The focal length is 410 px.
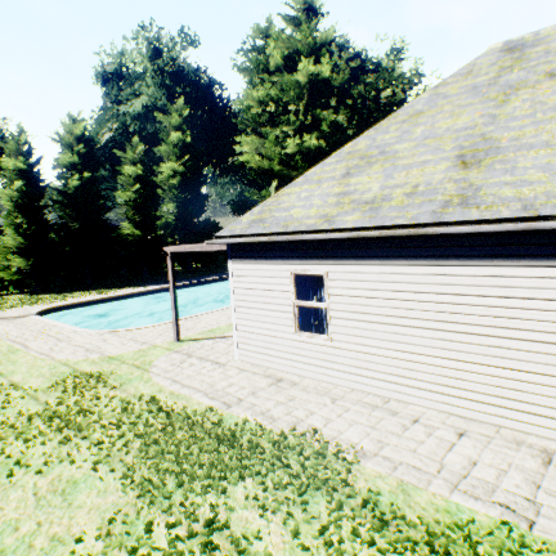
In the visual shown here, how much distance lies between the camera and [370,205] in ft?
28.3

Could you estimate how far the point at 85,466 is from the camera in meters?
6.41

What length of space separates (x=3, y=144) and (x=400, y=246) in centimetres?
3063

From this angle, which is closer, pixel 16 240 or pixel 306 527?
pixel 306 527

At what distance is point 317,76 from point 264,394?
1321 inches

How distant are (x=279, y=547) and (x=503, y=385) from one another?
4.62 metres

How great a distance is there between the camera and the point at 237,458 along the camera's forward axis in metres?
6.48

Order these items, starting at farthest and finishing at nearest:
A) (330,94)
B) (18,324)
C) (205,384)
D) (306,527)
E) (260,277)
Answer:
(330,94) → (18,324) → (260,277) → (205,384) → (306,527)

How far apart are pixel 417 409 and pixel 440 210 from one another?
12.1 feet

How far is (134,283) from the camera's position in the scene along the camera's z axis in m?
31.0

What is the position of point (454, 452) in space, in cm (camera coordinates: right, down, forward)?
(260, 259, 676)

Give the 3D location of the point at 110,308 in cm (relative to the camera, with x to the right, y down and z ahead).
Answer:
(-1061, 188, 2495)

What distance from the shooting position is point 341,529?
16.8ft

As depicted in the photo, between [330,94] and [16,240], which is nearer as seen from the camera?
[16,240]

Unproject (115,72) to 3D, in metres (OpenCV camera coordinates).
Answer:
(-20.51, -25.92, 48.27)

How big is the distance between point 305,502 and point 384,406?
10.9ft

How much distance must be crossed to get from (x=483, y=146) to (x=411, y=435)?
5.49 metres

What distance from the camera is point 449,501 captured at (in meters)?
5.65

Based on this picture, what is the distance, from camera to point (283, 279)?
10.0 meters

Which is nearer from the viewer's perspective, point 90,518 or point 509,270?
point 90,518

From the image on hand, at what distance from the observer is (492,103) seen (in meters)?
9.21

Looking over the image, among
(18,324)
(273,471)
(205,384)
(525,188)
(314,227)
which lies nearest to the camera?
(273,471)

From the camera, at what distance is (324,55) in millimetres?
35399
